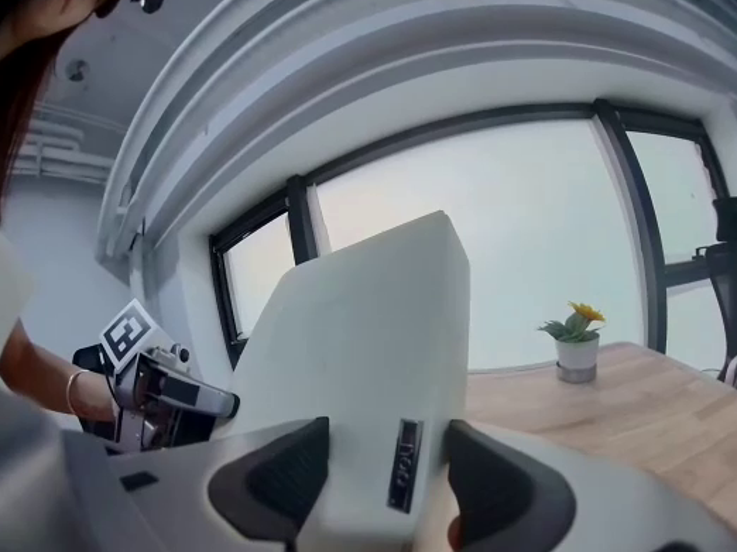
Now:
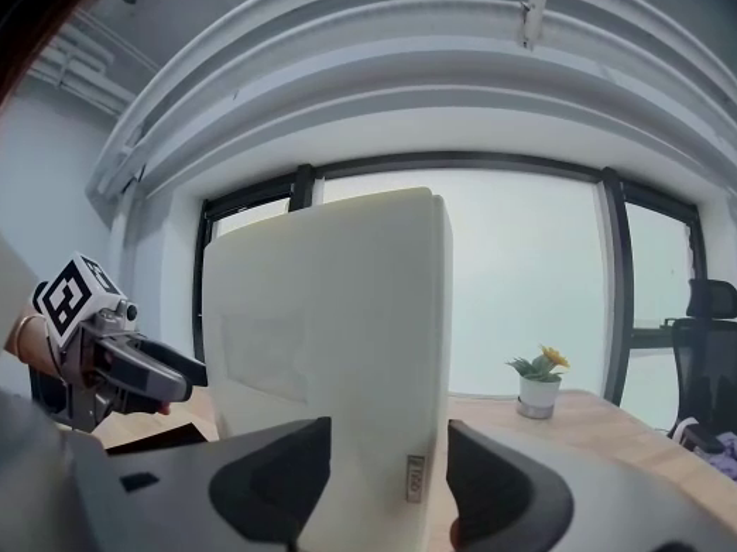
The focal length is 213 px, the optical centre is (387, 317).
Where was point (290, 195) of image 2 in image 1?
[287, 209]
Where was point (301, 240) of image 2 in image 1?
moved
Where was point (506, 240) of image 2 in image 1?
[513, 199]
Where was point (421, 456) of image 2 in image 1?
moved
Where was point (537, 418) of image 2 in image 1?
[580, 382]
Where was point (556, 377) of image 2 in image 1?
[594, 334]
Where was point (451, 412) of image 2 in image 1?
[489, 391]
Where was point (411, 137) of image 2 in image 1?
[388, 120]
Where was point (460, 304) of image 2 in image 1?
[481, 275]
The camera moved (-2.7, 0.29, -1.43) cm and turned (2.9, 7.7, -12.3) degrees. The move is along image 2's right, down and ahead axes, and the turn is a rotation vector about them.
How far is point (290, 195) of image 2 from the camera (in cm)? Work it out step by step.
Same point in image 1: (287, 209)
Lens distortion: too large to triangulate
Estimated depth ≈ 109.2 cm
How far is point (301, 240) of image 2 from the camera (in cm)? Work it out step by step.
Same point in image 1: it moved, so can't triangulate
Estimated depth ≈ 11.8 cm
